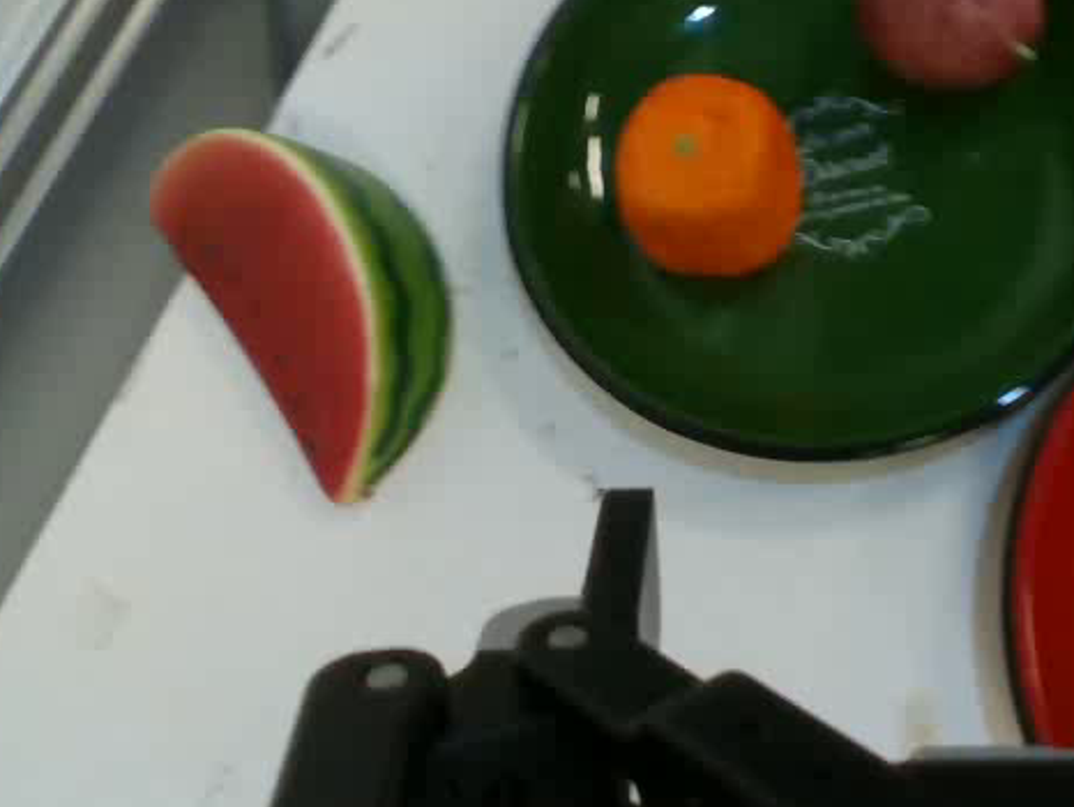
the watermelon slice estimated length (meters):
0.124
the green plate distance to camera (meters):
0.467
required jaw opening for the watermelon slice (meters):
0.076
